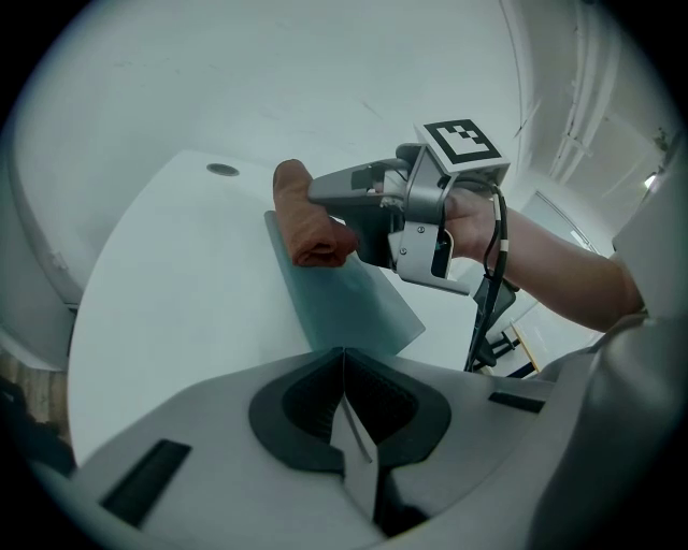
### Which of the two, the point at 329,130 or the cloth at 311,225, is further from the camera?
the point at 329,130

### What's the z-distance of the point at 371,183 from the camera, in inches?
approx. 5.1 inches

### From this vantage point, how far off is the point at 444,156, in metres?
approx. 0.092 metres

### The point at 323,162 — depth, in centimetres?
approx. 47.1 centimetres

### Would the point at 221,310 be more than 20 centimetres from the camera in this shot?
no

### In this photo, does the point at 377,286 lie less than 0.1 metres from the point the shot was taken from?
no

